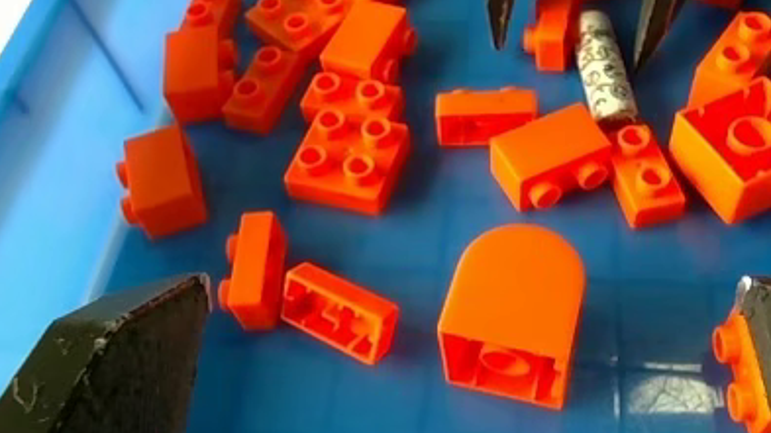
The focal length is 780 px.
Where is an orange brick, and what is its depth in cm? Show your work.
Location: (163, 200)
Edges: (142, 136), (174, 231)
Size in pixels = √((174 − 142)² + (231 − 136)²) = 100 px
Actual size ≈ 3.1 cm
Depth = focal length × actual size / size in pixels = 780 × 3.1 / 100 = 24.2 cm
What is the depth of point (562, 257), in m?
0.182
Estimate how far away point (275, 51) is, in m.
0.257
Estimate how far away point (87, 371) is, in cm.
6.7
